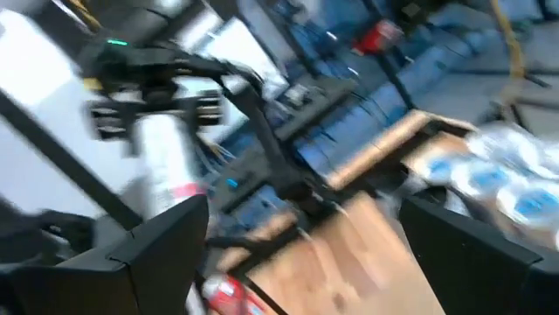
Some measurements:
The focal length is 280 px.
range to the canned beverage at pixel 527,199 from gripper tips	8.4 inches
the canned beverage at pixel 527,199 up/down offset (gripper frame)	down: 2.1 inches
